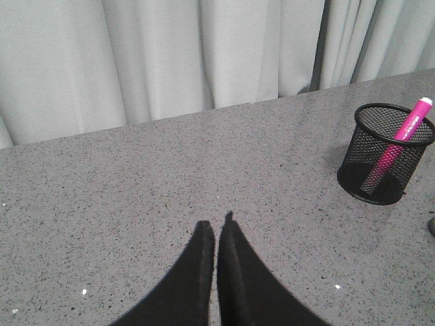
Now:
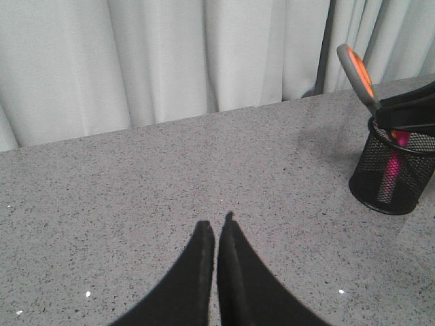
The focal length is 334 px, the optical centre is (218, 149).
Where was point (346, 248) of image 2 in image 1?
[342, 243]
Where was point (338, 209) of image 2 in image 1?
[334, 205]
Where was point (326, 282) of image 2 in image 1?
[322, 277]
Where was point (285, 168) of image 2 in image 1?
[281, 164]
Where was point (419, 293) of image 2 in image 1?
[415, 287]
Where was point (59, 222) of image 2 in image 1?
[55, 220]
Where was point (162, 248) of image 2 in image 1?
[159, 245]
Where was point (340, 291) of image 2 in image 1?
[337, 286]
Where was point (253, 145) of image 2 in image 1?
[250, 142]
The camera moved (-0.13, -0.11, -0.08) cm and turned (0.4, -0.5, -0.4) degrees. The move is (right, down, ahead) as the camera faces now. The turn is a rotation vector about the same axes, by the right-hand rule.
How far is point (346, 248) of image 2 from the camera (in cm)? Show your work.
Same point in image 1: (342, 243)
Lens distortion: small
With the camera's turn undone = (342, 243) rotated by (-0.4, 0.5, 0.4) degrees = (345, 247)
Shift in x = 345 − 346 = -1 px, too small to triangulate
Depth ≈ 35.9 cm
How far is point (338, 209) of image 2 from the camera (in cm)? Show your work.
Same point in image 1: (334, 205)
Lens distortion: small
With the camera's turn undone = (334, 205) rotated by (-0.4, 0.5, 0.4) degrees = (337, 208)
Shift in x = 337 − 338 = -1 px, too small to triangulate
Depth ≈ 40.5 cm
